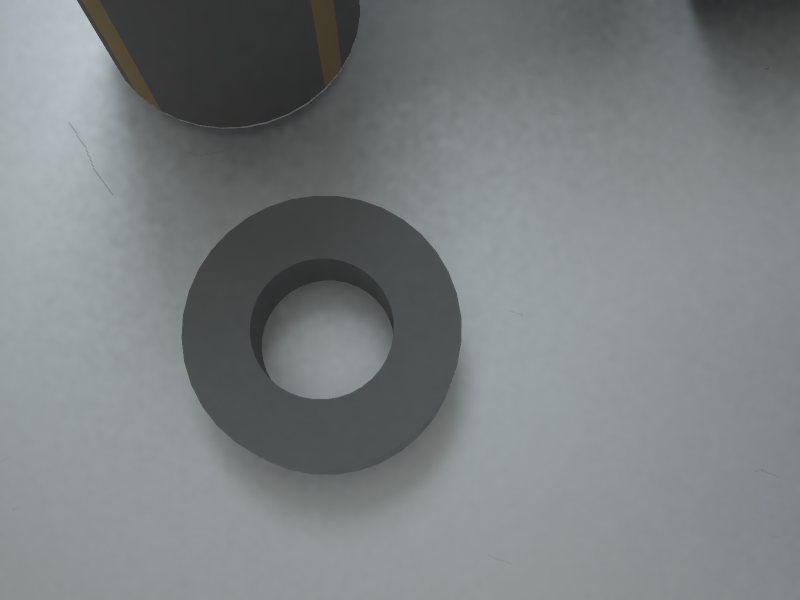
distance from camera to the spot at pixel column 327, row 23 (inches)? 8.5 in
How far from the spot at pixel column 327, row 23 is the spot at pixel column 224, row 278 (inches)? 2.5 in
Length of the straight line joining the spot at pixel column 693, row 25 and the spot at pixel column 210, row 332 (inches)? 5.9 in
How far from the camera would you say the spot at pixel column 693, row 25 is (inches)? 9.8 in
please estimate depth for the spot at pixel column 550, row 584
[inches] 8.5 in
Find the real distance, not the image one, between the spot at pixel column 550, row 584 and the spot at pixel column 234, row 232. [inches] 4.2 in
What's the camera's distance to the spot at pixel column 120, row 59 (inches)? 8.6 in
